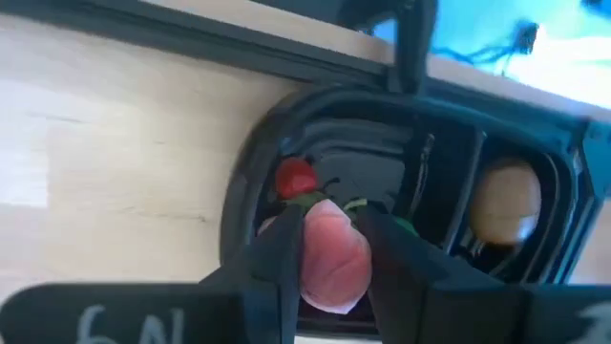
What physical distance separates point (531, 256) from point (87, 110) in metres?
0.325

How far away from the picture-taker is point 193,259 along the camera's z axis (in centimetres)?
21.7

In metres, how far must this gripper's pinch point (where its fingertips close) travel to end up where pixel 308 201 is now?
0.084

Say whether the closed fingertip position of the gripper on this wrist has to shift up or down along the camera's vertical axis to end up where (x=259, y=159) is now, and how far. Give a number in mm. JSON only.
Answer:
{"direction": "up", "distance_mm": 25}

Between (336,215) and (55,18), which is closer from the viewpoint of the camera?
(336,215)

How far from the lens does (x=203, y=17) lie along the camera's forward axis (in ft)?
0.576

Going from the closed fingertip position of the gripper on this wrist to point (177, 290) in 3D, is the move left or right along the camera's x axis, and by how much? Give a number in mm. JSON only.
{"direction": "left", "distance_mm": 25}

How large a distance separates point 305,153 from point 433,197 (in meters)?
0.102

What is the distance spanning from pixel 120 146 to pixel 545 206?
29.7 centimetres

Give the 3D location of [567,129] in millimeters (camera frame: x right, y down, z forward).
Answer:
(206, -33, 240)

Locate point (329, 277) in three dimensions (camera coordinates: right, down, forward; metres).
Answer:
(0.007, 0.030, 0.087)

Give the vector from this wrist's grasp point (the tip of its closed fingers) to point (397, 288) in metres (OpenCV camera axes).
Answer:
(0.011, 0.008, -0.039)

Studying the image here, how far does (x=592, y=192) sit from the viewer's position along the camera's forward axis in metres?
0.265

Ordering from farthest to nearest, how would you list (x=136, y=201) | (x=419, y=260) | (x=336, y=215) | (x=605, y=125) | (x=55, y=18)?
(x=605, y=125), (x=136, y=201), (x=55, y=18), (x=336, y=215), (x=419, y=260)

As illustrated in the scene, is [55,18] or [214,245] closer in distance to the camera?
[55,18]

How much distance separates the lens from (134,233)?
20.4cm

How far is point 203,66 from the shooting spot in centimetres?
19.0

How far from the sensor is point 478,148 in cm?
20.2

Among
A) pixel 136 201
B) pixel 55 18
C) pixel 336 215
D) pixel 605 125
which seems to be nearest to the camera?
pixel 336 215

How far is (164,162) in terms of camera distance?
0.650 feet

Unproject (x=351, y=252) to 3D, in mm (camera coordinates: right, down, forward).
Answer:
(14, 23, 88)

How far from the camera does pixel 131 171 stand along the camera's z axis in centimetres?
19.5

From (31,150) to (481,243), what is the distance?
0.319 m

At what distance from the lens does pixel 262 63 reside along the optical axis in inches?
7.26

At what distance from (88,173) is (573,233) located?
0.388 meters

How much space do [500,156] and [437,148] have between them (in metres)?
0.042

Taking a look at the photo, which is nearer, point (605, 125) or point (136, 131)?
point (136, 131)
